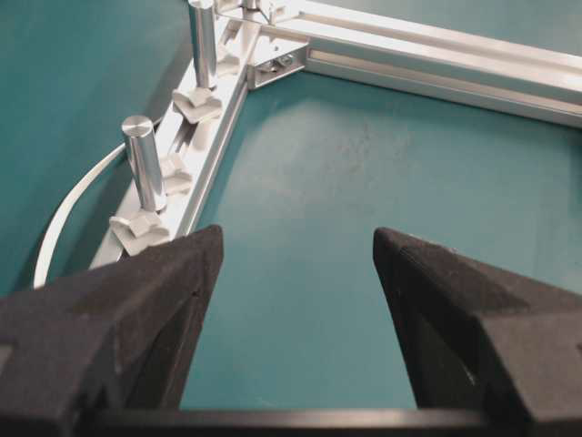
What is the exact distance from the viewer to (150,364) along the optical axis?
12.9cm

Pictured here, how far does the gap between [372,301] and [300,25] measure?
0.549ft

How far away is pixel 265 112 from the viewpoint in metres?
0.337

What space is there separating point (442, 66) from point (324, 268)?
143 mm

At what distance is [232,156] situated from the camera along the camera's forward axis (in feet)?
1.041

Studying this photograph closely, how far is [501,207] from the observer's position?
1.017ft

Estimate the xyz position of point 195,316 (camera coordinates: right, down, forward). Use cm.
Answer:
(-2.1, 2.5, 14.1)

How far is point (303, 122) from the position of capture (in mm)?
335

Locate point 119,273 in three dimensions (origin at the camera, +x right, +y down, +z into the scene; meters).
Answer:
(-0.031, 0.011, 0.112)

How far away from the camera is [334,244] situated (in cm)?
29.0

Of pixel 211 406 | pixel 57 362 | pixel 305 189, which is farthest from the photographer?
pixel 305 189

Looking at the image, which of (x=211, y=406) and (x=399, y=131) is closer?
(x=211, y=406)

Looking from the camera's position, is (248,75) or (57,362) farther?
(248,75)

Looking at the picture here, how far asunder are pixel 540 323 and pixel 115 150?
261 millimetres

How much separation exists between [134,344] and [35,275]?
178 millimetres

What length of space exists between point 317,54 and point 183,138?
0.109 m

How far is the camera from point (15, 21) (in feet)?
1.206

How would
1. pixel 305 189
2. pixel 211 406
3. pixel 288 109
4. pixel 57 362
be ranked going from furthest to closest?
pixel 288 109 > pixel 305 189 > pixel 211 406 > pixel 57 362

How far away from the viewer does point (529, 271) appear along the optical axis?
0.945ft

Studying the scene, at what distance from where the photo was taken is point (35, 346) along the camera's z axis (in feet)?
0.292

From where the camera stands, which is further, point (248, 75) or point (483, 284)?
point (248, 75)

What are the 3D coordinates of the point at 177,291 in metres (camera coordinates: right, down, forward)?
(-0.021, 0.016, 0.120)

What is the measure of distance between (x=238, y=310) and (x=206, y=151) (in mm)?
79
